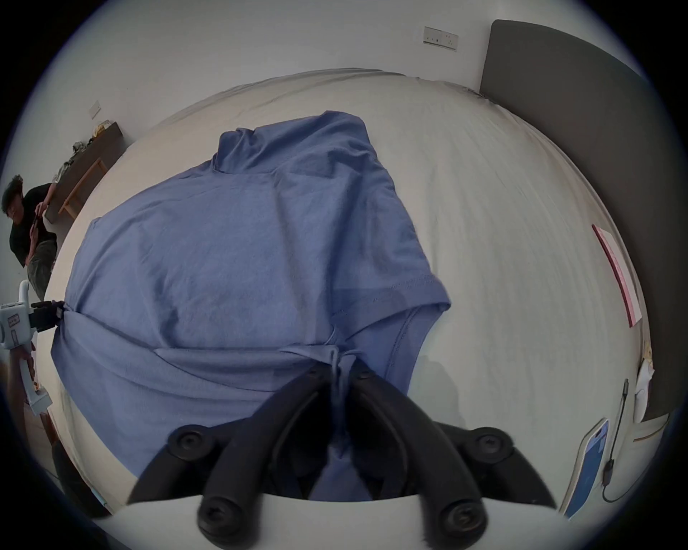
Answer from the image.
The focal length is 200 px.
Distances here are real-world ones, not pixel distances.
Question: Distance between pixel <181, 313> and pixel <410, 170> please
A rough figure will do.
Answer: 265 millimetres

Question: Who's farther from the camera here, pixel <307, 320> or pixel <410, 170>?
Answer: pixel <410, 170>

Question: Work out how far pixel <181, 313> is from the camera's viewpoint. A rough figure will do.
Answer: 128 millimetres

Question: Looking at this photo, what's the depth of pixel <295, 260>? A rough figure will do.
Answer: 140 millimetres

